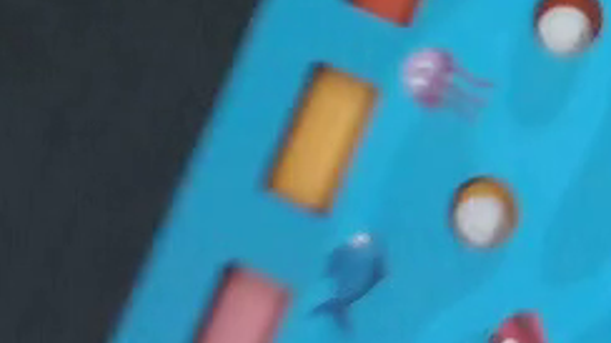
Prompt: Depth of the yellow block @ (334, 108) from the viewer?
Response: 0.27 m

